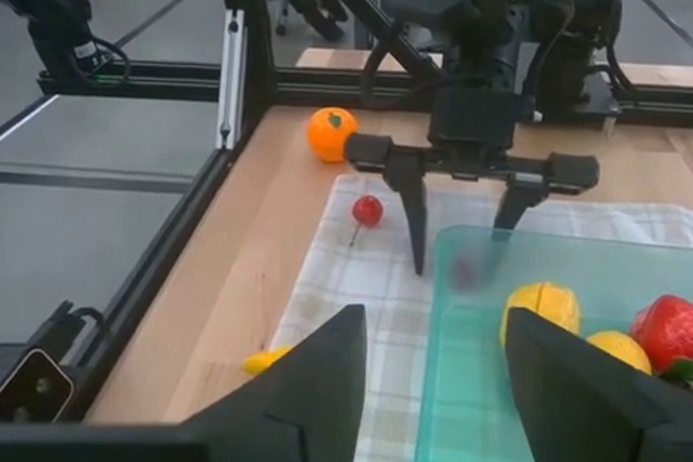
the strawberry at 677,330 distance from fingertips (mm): 228
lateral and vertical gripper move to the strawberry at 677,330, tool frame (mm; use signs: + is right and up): 153, -84
